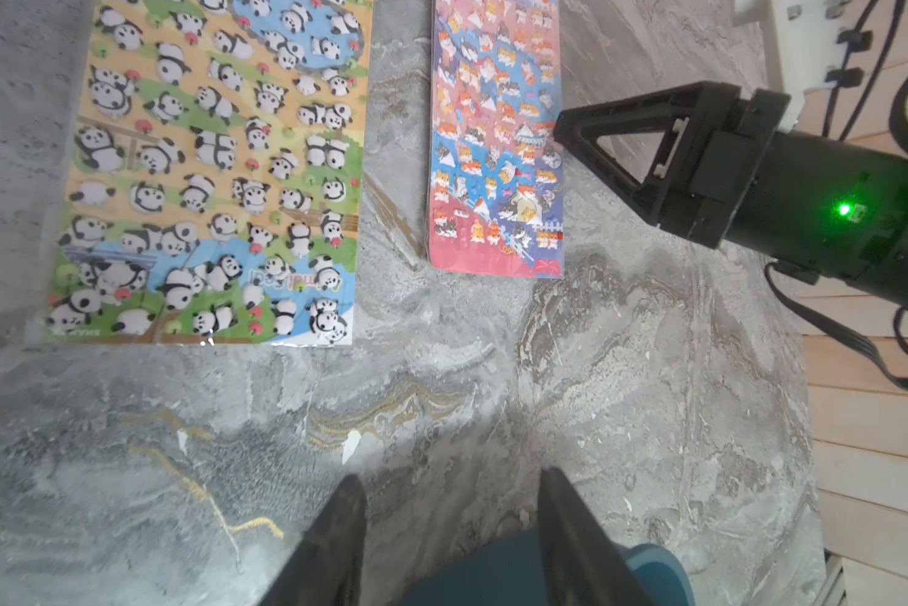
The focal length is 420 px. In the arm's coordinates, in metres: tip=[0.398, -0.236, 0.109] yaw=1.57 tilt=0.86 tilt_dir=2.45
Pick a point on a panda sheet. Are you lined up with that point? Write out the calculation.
Panda sheet: pixel (217, 118)
Going straight down, the gripper lands at: (318, 417)
Gap right in the image ≈ -0.044 m
Gap up in the image ≈ 0.107 m
Image right, in the arm's axes = (cos(yaw), sin(yaw)) = (cos(1.57), sin(1.57)) = (0.001, 1.000)
Image up, in the arm's axes = (-sin(yaw), cos(yaw)) = (-1.000, 0.001)
Move = gap right × image right + gap up × image up = -0.044 × (0.001, 1.000) + 0.107 × (-1.000, 0.001) = (-0.107, -0.044) m
Goal = tip + move = (0.398, -0.236) + (-0.107, -0.044) = (0.291, -0.280) m
Length of the move = √((-0.107)² + (-0.044)²) = 0.116 m
Lined up (within 0.02 m)? 0.116 ≥ 0.02, so no
